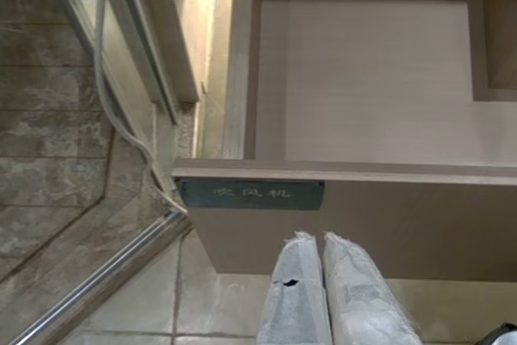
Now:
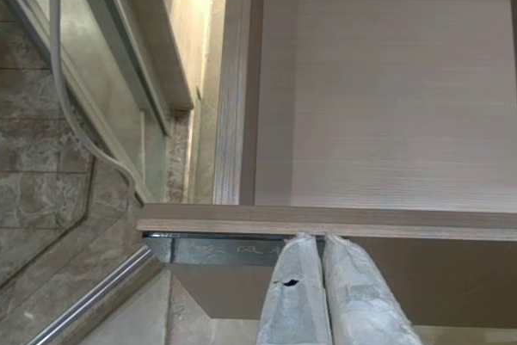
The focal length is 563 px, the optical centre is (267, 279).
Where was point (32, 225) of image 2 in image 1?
[56, 204]
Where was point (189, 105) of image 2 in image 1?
[195, 98]
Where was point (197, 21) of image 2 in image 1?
[202, 24]
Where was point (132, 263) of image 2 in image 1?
[147, 235]
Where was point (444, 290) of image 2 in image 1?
[403, 234]
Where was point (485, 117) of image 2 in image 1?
[445, 104]
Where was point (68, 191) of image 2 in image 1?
[88, 174]
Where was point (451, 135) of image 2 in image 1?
[416, 119]
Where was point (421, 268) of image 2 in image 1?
[381, 212]
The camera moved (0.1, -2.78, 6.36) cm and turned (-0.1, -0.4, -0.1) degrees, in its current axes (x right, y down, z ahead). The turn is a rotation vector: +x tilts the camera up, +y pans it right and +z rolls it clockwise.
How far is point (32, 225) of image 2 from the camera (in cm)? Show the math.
In image 1: (56, 204)
Lens distortion: small
With the camera's turn undone = (56, 204) rotated by (0.1, 0.4, 0.1) degrees = (61, 203)
Parallax in x = 61 - 32 = 29 px
Pixels from centre = 61 - 267 = -206 px
Depth = (focal length * move right - pixels from centre * move ahead) / parallax = (563 * 0.1 - (-206) * 6.36) / 29 = (56.3 - (-1310.16)) / 29 = 1366.46 / 29 = 47.1 cm
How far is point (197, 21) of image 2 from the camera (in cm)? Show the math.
In image 1: (202, 24)
Lens distortion: small
With the camera's turn undone = (202, 24) rotated by (0.1, 0.4, 0.1) degrees = (206, 23)
Parallax in x = 206 - 197 = 9 px, too small to triangulate
Depth by eye ≈ 46.1 cm
